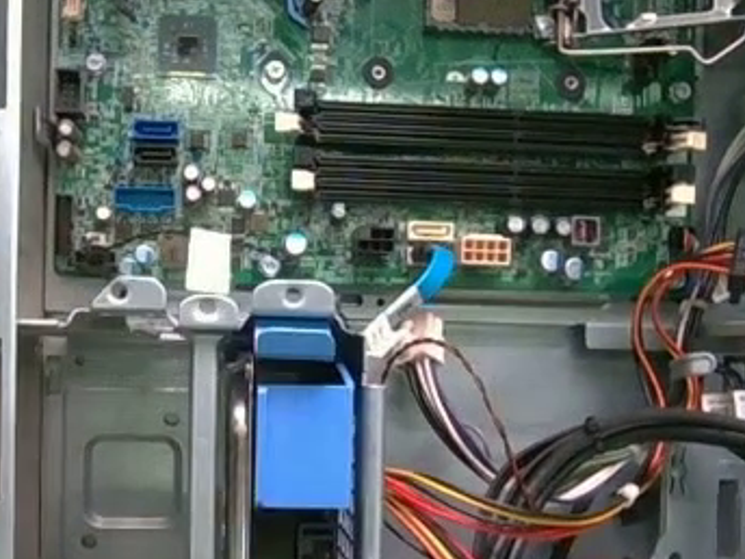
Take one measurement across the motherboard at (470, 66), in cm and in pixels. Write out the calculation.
Physical span: about 24.5 cm
Edges: (55, 66), (696, 66)
Span in pixels = 696 - 55 = 641 px
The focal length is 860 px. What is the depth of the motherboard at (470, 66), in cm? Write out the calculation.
Depth = focal length * physical span / span in pixels = 860 * 24.5 / 641 = 32.9 cm
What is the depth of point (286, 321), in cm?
18.2
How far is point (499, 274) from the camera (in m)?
0.329
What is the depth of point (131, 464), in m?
0.335
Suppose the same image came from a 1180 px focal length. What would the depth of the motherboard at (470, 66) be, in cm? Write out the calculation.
Depth = focal length * physical span / span in pixels = 1180 * 24.5 / 641 = 45.1 cm
